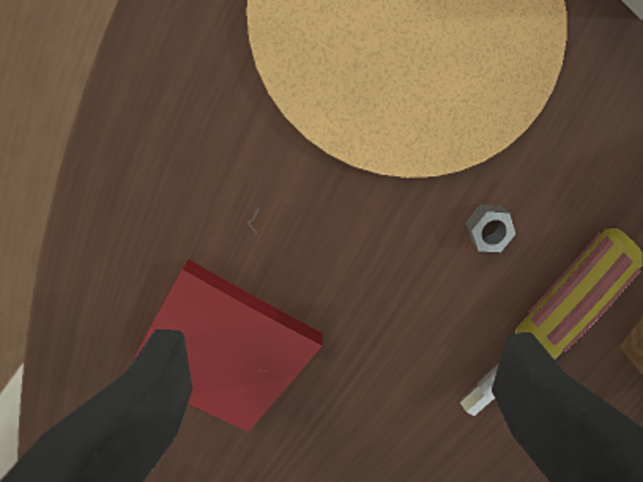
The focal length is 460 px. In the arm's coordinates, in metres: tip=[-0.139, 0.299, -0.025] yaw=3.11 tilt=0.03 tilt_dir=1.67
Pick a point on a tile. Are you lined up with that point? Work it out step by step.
Tile: at (234, 345)
Going straight down, the gripper lands at: (341, 302)
Gap right in the image ≈ -0.035 m
Gap up in the image ≈ -0.013 m
Image right, in the arm's axes = (cos(yaw), sin(yaw)) = (cos(3.11), sin(3.11)) = (-1.000, 0.032)
Image up, in the arm's axes = (-sin(yaw), cos(yaw)) = (-0.032, -1.000)
Move = gap right × image right + gap up × image up = -0.035 × (-1.000, 0.032) + (-0.013) × (-0.032, -1.000) = (0.035, 0.012) m
Target = tip + move = (-0.139, 0.299) + (0.035, 0.012) = (-0.104, 0.311) m
Length of the move = √(0.035² + 0.012²) = 0.037 m
Lined up (within 0.02 m)? 0.037 ≥ 0.02, so no
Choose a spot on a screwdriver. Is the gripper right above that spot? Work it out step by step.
Screwdriver: at (572, 303)
Going straight down, the gripper lands at: (341, 302)
Gap right in the image ≈ 0.074 m
Gap up in the image ≈ 0.008 m
Image right, in the arm's axes = (cos(yaw), sin(yaw)) = (cos(3.11), sin(3.11)) = (-1.000, 0.032)
Image up, in the arm's axes = (-sin(yaw), cos(yaw)) = (-0.032, -1.000)
Move = gap right × image right + gap up × image up = 0.074 × (-1.000, 0.032) + 0.008 × (-0.032, -1.000) = (-0.074, -0.006) m
Target = tip + move = (-0.139, 0.299) + (-0.074, -0.006) = (-0.213, 0.293) m
Length of the move = √((-0.074)² + (-0.006)²) = 0.074 m
Lined up (within 0.02 m)? 0.074 ≥ 0.02, so no
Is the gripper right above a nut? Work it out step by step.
Nut: at (500, 232)
Going straight down, the gripper lands at: (341, 302)
Gap right in the image ≈ 0.048 m
Gap up in the image ≈ 0.027 m
Image right, in the arm's axes = (cos(yaw), sin(yaw)) = (cos(3.11), sin(3.11)) = (-1.000, 0.032)
Image up, in the arm's axes = (-sin(yaw), cos(yaw)) = (-0.032, -1.000)
Move = gap right × image right + gap up × image up = 0.048 × (-1.000, 0.032) + 0.027 × (-0.032, -1.000) = (-0.049, -0.025) m
Target = tip + move = (-0.139, 0.299) + (-0.049, -0.025) = (-0.188, 0.274) m
Length of the move = √((-0.049)² + (-0.025)²) = 0.055 m
Lined up (within 0.02 m)? 0.055 ≥ 0.02, so no
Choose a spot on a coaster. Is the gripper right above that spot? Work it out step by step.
Coaster: at (407, 19)
Going straight down, the gripper lands at: (341, 302)
Gap right in the image ≈ 0.014 m
Gap up in the image ≈ 0.087 m
Image right, in the arm's axes = (cos(yaw), sin(yaw)) = (cos(3.11), sin(3.11)) = (-1.000, 0.032)
Image up, in the arm's axes = (-sin(yaw), cos(yaw)) = (-0.032, -1.000)
Move = gap right × image right + gap up × image up = 0.014 × (-1.000, 0.032) + 0.087 × (-0.032, -1.000) = (-0.017, -0.087) m
Target = tip + move = (-0.139, 0.299) + (-0.017, -0.087) = (-0.156, 0.212) m
Length of the move = √((-0.017)² + (-0.087)²) = 0.089 m
Lined up (within 0.02 m)? 0.089 ≥ 0.02, so no
